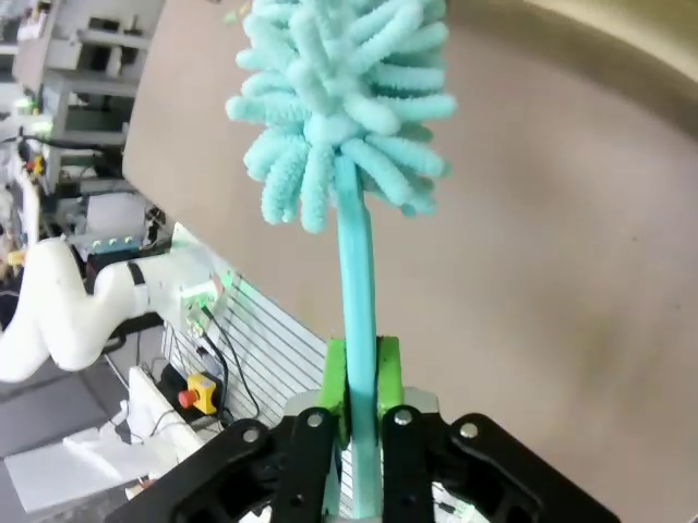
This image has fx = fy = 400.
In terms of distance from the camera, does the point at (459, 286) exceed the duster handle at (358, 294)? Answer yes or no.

Yes

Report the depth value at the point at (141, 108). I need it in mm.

702 mm

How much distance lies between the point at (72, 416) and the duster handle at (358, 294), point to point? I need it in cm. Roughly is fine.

428 cm

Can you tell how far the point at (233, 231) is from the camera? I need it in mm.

586 mm

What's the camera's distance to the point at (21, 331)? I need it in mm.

551 mm

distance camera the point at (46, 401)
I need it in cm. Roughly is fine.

301 cm

